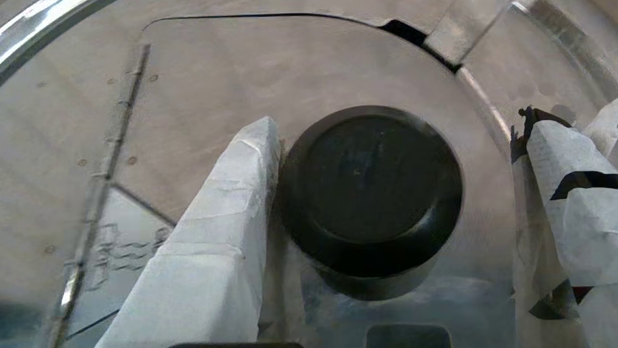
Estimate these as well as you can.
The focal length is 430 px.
Query: Estimate where the lid is relative to the camera in 3D, returning x, y, z in cm with axes x right, y down, z forward.
Result: (-6.0, -3.2, 15.7)
Query: Could you estimate the x, y, z coordinates of the black knob relative to the camera? I'd like them in cm, and the axes are x right, y down, z forward.
Result: (0.0, 0.8, 10.3)
